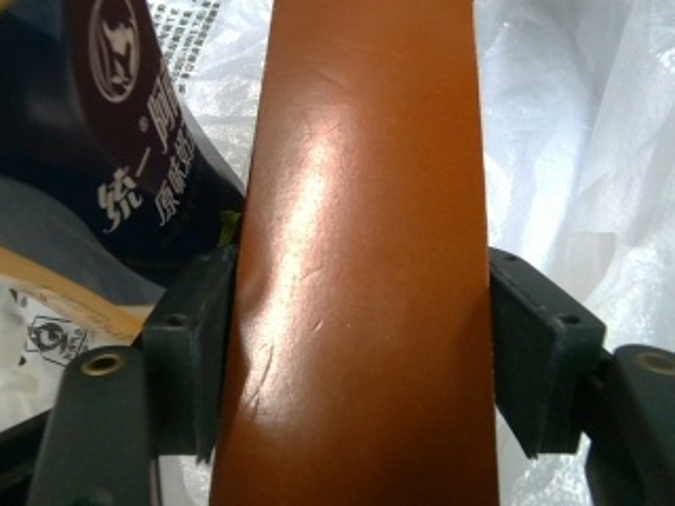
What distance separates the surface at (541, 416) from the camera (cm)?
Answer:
7.4 cm.
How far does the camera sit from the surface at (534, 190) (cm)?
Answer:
15.1 cm.
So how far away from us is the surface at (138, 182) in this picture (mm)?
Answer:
65 mm.
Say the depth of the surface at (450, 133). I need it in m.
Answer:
0.094 m.
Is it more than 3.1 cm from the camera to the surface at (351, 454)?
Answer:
Yes.
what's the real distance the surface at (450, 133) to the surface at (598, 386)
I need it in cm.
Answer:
5.2 cm.
